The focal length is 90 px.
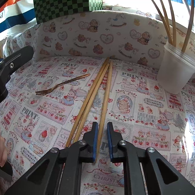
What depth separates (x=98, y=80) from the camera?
186mm

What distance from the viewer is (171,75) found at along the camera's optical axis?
0.146m

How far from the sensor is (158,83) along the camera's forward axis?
0.190m

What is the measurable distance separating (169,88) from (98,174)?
22.2cm

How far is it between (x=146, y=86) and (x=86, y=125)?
148mm

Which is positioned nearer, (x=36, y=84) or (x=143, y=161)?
(x=143, y=161)

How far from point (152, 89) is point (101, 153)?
16.5 cm

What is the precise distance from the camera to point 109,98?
0.536ft

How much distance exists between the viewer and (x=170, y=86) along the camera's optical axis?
0.161 meters

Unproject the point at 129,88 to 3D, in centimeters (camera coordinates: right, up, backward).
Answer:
(6.4, 1.8, -17.8)

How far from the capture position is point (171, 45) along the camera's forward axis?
0.370 ft

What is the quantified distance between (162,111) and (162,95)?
0.045 meters

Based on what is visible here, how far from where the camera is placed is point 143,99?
16.0cm

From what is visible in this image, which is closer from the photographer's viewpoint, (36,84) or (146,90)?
(146,90)

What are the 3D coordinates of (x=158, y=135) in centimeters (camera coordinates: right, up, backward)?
(9.7, -6.0, -11.3)

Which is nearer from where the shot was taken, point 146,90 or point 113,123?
point 113,123

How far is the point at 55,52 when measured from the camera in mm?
272

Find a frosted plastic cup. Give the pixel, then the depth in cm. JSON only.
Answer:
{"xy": [177, 70], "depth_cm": 12.6}
